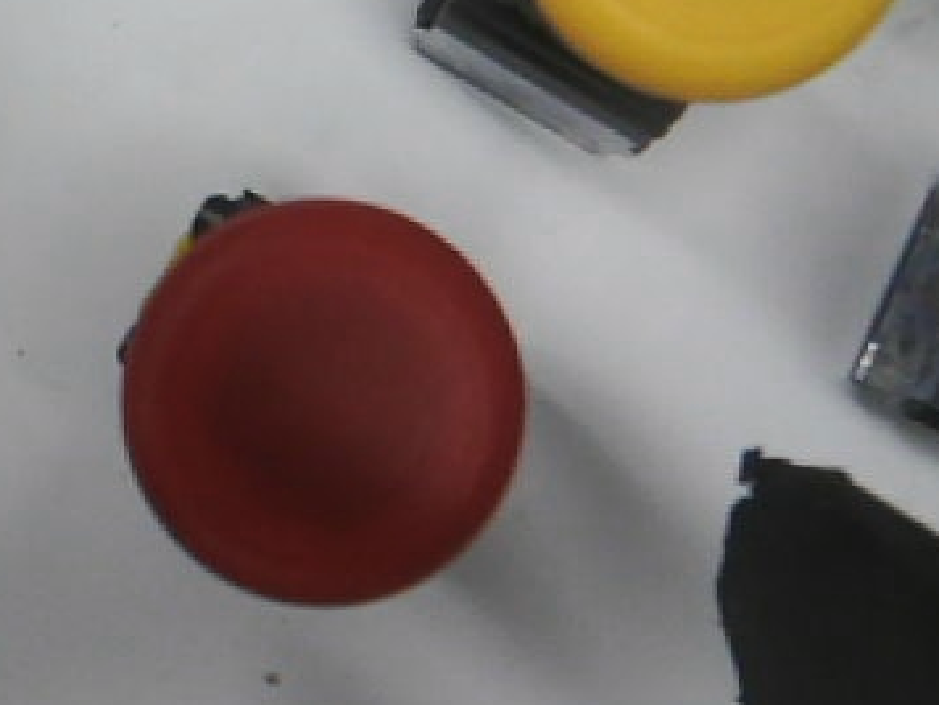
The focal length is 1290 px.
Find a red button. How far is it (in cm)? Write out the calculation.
Location: (323, 386)
Endpoints: (324, 201), (324, 603)
Span in pixels = 603 - 201 = 402 px
Actual span: about 3.7 cm
Distance from the camera = focal length * actual span / span in pixels = 1290 * 3.7 / 402 = 11.9 cm
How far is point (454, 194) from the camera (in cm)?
19.6
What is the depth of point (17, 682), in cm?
19.4
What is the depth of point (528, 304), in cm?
19.6
